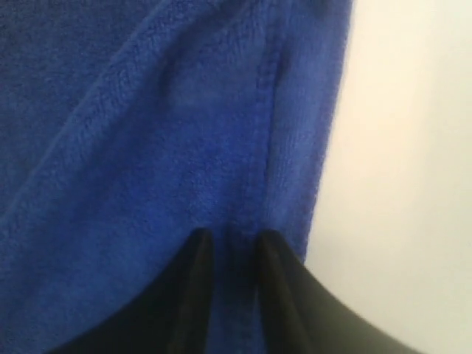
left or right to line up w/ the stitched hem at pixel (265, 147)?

My answer: right.

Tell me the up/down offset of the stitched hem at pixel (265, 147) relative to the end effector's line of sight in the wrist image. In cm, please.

3.4 centimetres up in the wrist view.

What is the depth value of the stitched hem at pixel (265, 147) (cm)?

That's 12.1 centimetres.

